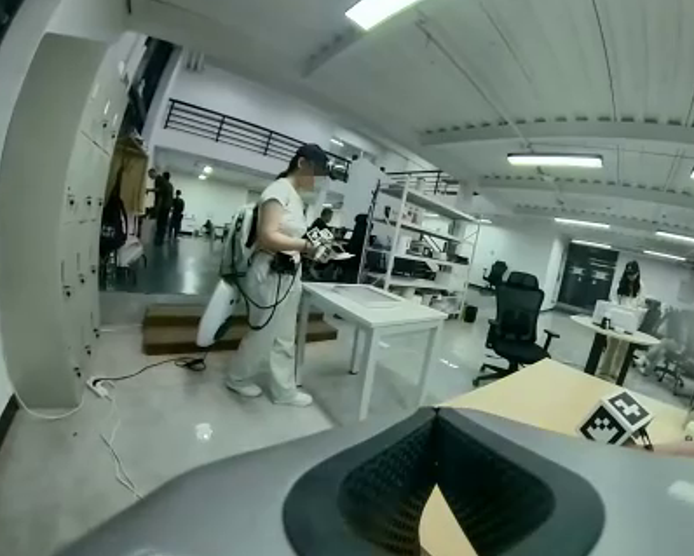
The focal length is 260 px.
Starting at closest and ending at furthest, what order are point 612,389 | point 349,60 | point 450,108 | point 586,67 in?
1. point 612,389
2. point 586,67
3. point 349,60
4. point 450,108

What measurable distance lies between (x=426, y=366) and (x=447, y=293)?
2.969m

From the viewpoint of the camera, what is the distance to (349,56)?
2.206 meters

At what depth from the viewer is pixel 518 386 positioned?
0.652 meters

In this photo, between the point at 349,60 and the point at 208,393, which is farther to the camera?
the point at 349,60

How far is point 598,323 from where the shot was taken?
171.1cm

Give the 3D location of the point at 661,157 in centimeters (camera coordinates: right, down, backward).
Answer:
(338.5, -146.9, -140.9)

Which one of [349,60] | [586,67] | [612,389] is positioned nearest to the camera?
[612,389]

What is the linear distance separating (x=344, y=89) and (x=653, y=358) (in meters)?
5.583

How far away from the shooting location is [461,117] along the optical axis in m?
2.713

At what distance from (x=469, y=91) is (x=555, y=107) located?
901mm

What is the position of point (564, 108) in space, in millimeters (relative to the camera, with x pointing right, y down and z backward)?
(1999, -1750, -1723)

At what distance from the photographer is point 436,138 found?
10.874 ft

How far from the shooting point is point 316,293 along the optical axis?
1.584m

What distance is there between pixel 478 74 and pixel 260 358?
9.569 ft

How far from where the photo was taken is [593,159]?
1.778 meters

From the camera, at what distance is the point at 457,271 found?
4.196 m

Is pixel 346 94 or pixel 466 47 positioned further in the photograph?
pixel 346 94

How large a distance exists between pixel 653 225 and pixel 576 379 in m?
5.217

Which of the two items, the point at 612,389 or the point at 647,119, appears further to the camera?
the point at 647,119

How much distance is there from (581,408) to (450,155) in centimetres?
430.7

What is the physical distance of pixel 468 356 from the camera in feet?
9.352

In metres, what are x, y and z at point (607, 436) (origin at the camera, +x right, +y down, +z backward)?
(0.316, 0.215, -0.194)
